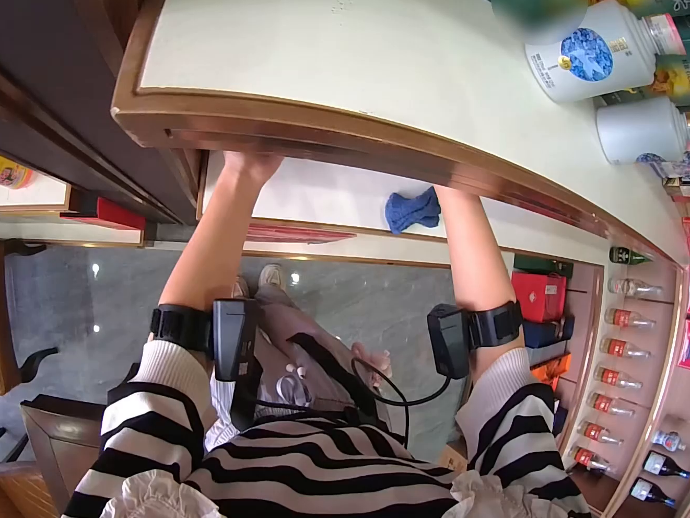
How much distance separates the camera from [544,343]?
1233 mm

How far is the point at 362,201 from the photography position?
0.57 m

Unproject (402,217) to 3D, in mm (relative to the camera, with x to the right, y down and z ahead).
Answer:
(102, -74, 564)

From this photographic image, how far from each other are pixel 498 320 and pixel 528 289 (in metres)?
1.31

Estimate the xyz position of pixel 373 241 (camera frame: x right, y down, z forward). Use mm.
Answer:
(100, -59, 1115)

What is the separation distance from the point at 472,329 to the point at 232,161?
0.976 ft

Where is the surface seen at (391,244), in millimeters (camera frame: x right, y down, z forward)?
(170, -53, 1154)

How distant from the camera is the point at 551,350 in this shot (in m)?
1.28

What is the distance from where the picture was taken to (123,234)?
0.82 metres

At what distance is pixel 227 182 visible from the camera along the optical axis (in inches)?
12.42

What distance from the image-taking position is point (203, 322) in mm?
247

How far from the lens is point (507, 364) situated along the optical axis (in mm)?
256

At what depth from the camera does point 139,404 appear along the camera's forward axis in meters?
0.17

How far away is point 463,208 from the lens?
27.6 centimetres
